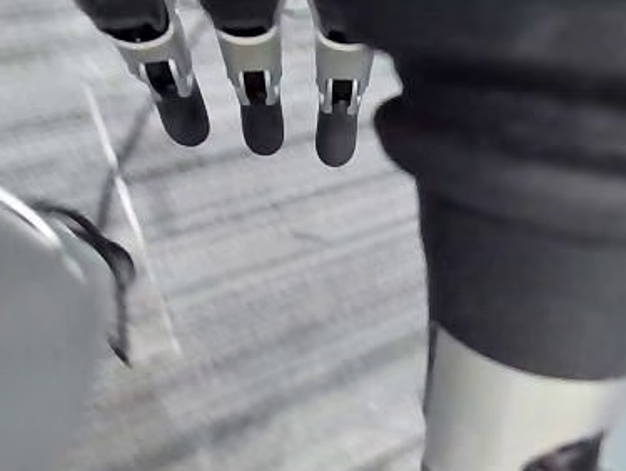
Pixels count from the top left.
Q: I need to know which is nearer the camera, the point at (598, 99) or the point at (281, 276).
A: The point at (598, 99)
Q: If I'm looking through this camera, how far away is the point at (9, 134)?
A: 506 mm
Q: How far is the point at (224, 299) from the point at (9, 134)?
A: 263 mm
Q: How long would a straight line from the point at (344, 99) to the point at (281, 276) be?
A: 413 mm
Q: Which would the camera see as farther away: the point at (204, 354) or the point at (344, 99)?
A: The point at (204, 354)
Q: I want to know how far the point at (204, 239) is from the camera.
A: 549 mm
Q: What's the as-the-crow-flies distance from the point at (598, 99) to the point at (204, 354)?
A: 523 mm
